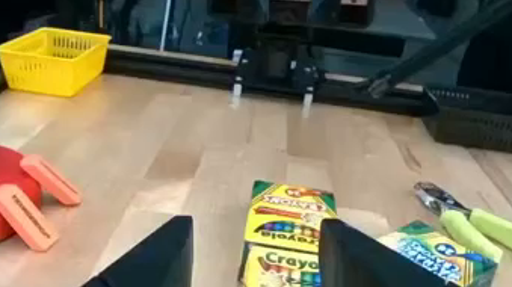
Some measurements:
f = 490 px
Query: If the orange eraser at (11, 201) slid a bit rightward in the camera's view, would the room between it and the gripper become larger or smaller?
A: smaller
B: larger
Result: A
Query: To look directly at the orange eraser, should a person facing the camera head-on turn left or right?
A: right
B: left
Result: A
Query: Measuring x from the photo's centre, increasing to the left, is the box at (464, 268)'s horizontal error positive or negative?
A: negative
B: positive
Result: A
